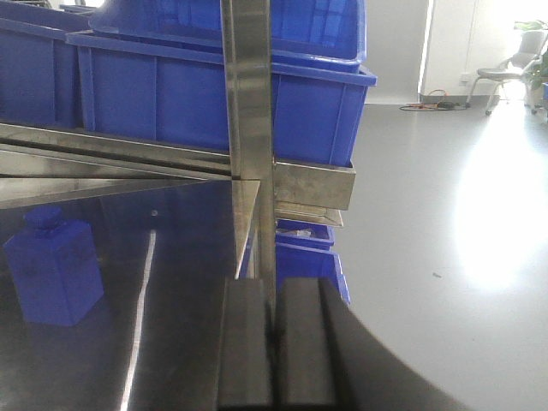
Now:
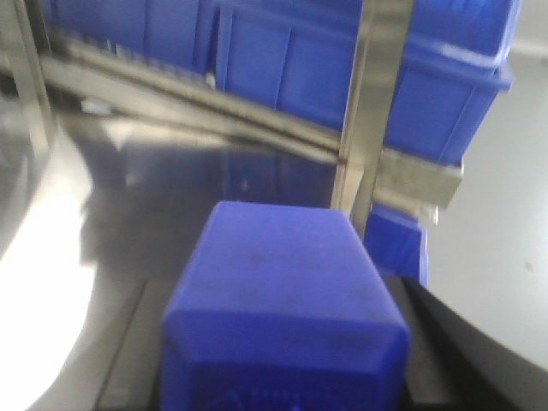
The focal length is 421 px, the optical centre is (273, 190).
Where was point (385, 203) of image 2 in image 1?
[290, 217]
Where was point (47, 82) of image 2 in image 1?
out of view
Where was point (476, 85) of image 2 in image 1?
[345, 82]
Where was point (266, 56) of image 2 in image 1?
[136, 88]
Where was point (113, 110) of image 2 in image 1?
out of view
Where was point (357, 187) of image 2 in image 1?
[257, 198]
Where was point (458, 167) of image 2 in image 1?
[349, 167]
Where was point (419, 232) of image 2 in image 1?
[332, 255]
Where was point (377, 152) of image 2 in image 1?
[268, 161]
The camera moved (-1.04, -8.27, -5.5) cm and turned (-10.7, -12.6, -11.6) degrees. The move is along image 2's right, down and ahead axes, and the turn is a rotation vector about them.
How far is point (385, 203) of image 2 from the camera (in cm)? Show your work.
In image 1: (290, 217)
Lens distortion: small
With the camera's turn undone = (290, 217) rotated by (10.7, 12.6, 11.6) degrees = (387, 151)
Shift in y = 151 − 203 = -52 px
Pixels from centre = 151 − 190 = -39 px
Depth = (focal length × move down − pixels from centre × move ahead) / shift = (421 × (-8.27) − (-39) × (-5.5)) / (-52) = (-3481.67 − 214.5) / (-52) = -3696.17 / (-52) = 71.1 cm
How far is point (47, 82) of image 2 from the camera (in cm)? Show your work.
In image 1: out of view, so can't triangulate
Estimated depth ≈ 79.3 cm
